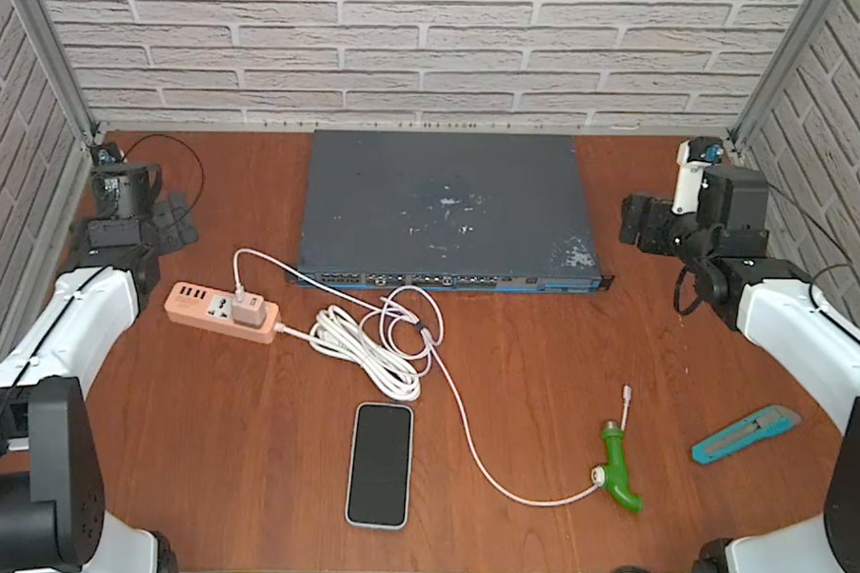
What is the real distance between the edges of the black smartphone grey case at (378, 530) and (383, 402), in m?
0.150
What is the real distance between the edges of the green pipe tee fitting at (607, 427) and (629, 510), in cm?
9.6
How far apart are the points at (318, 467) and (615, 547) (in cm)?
36.6
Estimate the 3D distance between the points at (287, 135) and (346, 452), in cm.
57.9
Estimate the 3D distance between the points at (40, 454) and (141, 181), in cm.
33.4
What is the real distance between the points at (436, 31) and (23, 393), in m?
0.822
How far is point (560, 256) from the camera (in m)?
1.016
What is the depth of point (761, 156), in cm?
123.5
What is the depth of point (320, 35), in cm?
111.8
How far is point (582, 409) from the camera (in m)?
0.913
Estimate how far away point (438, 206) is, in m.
1.073
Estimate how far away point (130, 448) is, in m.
0.879
